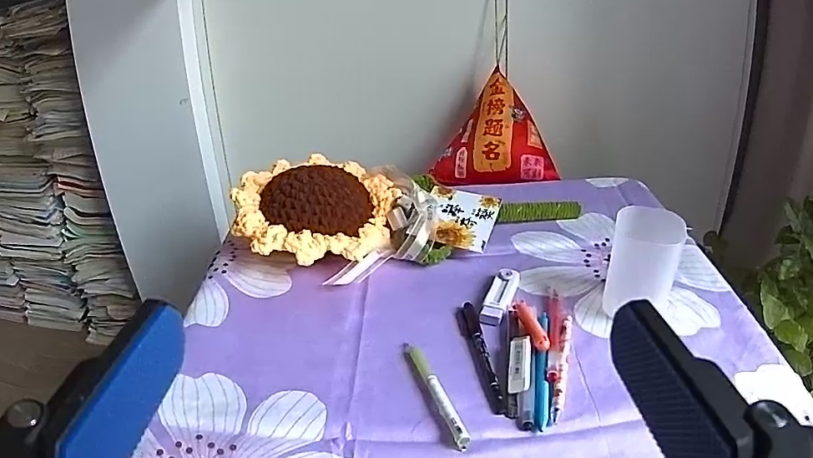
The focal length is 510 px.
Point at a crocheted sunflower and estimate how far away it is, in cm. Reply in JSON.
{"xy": [320, 206], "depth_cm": 56.2}
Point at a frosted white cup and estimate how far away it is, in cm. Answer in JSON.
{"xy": [640, 251], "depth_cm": 41.8}
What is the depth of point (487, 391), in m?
0.390
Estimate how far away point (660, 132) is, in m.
0.930
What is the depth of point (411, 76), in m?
0.875
